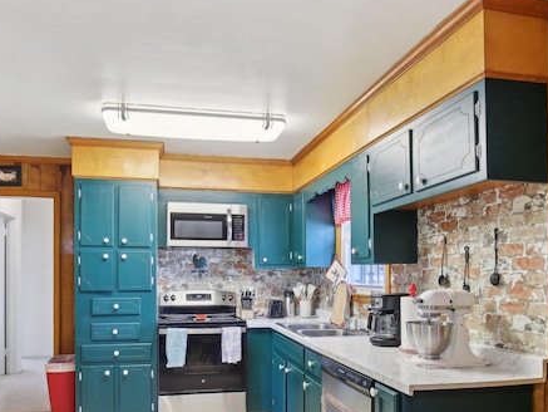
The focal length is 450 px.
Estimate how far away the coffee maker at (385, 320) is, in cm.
279.3
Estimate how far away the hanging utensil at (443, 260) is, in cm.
262.4
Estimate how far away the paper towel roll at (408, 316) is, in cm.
250.2
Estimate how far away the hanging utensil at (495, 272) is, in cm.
221.7
